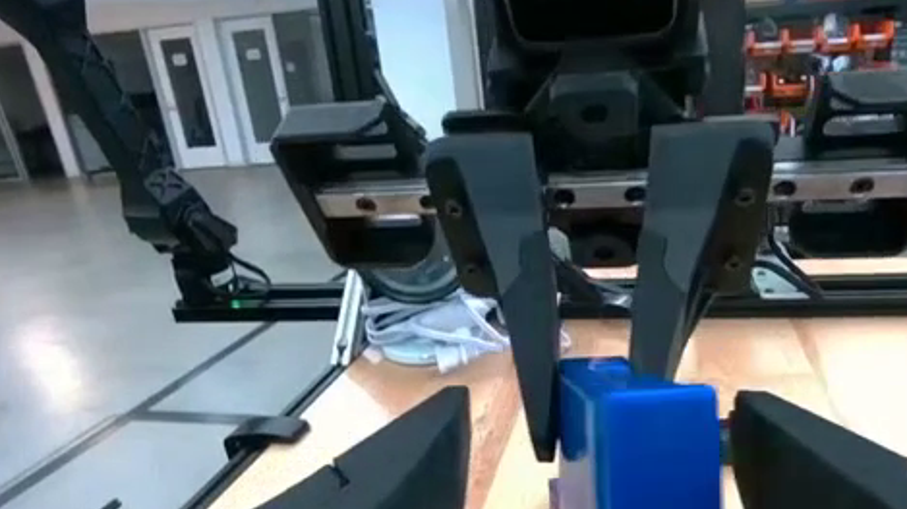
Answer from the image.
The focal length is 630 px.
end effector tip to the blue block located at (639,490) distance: 26 millimetres
